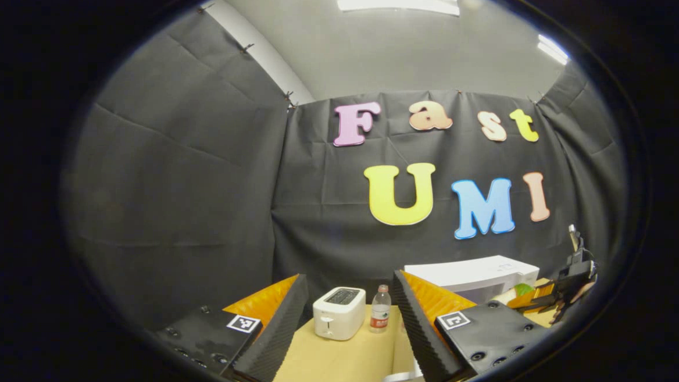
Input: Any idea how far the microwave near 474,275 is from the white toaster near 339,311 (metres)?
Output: 0.430
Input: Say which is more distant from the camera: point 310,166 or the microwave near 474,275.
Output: point 310,166
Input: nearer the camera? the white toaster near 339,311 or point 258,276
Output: white toaster near 339,311
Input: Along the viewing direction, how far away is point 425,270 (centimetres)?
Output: 56.9
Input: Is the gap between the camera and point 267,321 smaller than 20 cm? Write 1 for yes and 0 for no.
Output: 1
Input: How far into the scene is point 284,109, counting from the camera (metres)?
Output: 1.146
